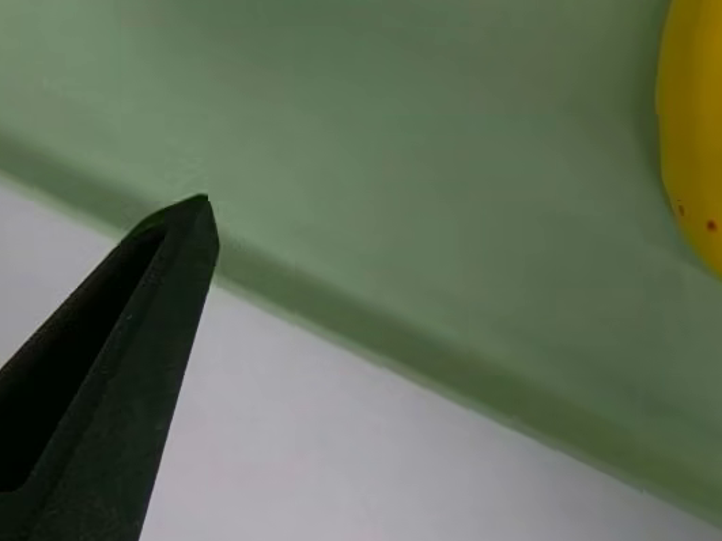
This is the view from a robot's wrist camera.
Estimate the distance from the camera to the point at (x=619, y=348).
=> From where the picture was taken, the point at (x=619, y=348) is about 19.7 cm away.
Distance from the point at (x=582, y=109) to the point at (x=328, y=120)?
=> Measured point to point, the point at (x=328, y=120) and the point at (x=582, y=109) are 5.5 cm apart.
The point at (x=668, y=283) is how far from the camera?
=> The range from the camera to the point at (x=668, y=283) is 19.1 cm.
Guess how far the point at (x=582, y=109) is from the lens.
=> The camera sees the point at (x=582, y=109) at a depth of 18.4 cm.
